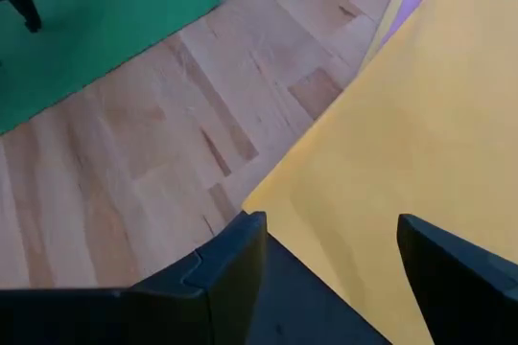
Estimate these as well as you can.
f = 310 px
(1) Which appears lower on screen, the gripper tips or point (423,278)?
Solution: point (423,278)
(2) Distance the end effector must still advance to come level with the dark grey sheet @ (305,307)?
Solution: about 3.7 centimeters
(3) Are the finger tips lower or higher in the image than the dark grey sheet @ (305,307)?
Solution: higher
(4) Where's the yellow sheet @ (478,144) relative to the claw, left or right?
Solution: right
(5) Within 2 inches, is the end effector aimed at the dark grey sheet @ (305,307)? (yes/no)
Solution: no
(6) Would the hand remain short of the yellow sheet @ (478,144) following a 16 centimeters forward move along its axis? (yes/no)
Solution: no
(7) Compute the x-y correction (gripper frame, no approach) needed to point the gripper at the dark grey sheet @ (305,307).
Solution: 1.1 centimeters to the left / 7.1 centimeters down
